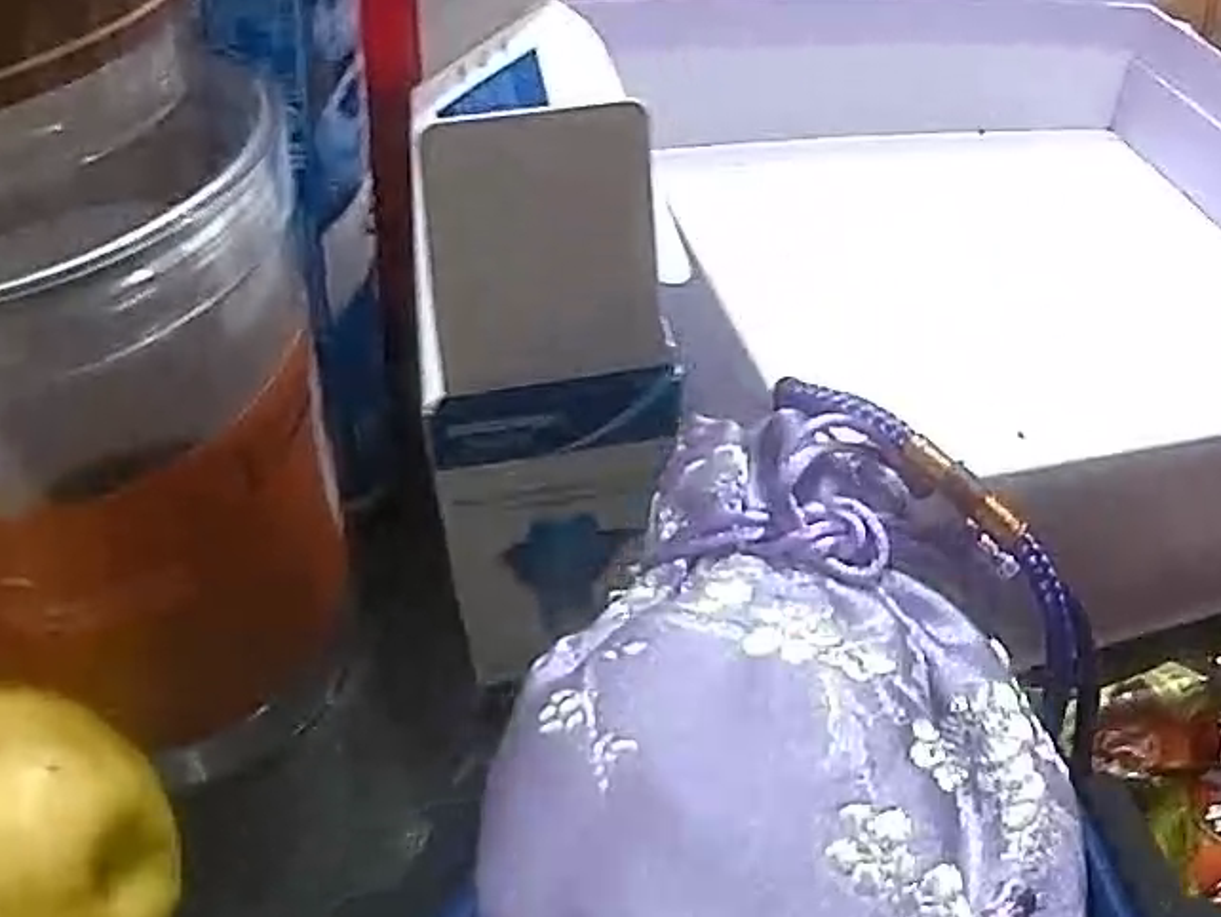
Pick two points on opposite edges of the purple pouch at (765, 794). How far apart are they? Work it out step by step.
Physical size ≈ 5.3 cm
Endpoints: (484, 808), (1069, 780)
Apparent size = √((1069 - 484)² + (808 - 780)²) = 586 px
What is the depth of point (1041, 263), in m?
0.35
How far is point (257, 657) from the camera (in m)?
0.18
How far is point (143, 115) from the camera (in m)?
0.14
